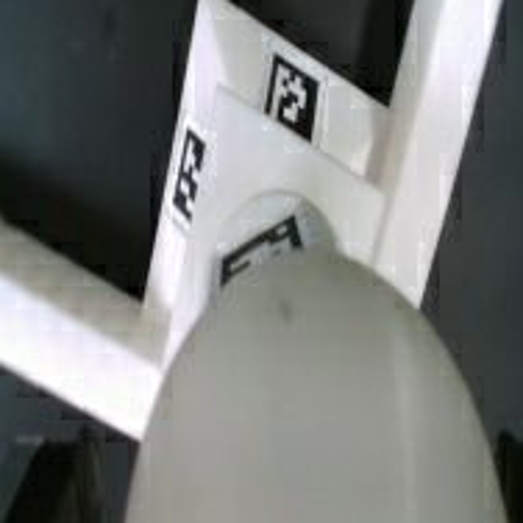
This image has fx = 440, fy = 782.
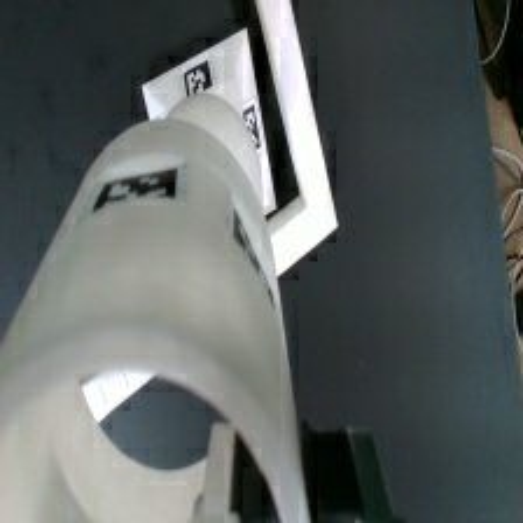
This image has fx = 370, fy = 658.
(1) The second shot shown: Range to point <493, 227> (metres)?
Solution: roughly 0.348 m
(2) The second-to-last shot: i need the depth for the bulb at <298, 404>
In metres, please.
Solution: roughly 0.071 m
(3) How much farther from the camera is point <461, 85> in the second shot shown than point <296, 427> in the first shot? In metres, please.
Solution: 0.255 m
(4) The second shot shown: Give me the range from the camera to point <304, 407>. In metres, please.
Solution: roughly 0.356 m
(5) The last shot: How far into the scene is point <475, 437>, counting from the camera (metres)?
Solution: roughly 0.381 m
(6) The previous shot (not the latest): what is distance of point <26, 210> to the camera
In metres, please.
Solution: roughly 0.192 m
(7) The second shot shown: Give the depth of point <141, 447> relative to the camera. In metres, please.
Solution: roughly 0.343 m
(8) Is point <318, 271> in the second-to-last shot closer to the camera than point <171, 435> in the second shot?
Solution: yes
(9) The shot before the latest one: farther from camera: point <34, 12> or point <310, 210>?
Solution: point <34, 12>
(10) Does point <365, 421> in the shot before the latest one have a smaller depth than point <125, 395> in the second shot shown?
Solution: yes
